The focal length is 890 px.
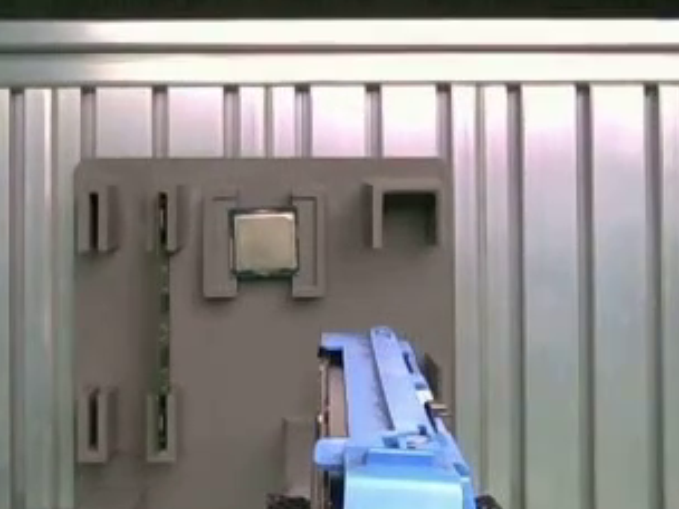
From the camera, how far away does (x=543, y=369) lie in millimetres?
506

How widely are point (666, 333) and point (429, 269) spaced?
0.463ft

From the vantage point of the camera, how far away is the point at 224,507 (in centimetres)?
49.6

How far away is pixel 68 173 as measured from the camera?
48.5 centimetres

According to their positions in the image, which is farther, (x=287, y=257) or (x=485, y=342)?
(x=485, y=342)

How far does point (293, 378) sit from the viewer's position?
491mm

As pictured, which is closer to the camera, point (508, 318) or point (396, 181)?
point (396, 181)

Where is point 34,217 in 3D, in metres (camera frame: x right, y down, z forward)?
(-0.168, -0.021, 0.487)

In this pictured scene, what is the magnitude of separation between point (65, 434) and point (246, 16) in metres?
0.906

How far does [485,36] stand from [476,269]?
131 millimetres

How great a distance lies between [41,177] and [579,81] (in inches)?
12.04

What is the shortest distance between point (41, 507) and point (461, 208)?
11.21 inches

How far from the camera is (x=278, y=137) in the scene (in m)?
0.488

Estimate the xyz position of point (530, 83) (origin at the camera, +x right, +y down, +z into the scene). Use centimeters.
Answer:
(10.8, -9.7, 49.4)

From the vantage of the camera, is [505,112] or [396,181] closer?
[396,181]

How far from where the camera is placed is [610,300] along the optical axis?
1.655 feet

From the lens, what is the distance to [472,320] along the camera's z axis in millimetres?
502

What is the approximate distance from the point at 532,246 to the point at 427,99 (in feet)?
0.334

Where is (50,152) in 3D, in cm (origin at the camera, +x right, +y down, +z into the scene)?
(-16.0, -5.6, 48.4)

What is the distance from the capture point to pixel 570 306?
50.4 cm

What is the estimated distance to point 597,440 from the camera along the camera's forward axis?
0.511m
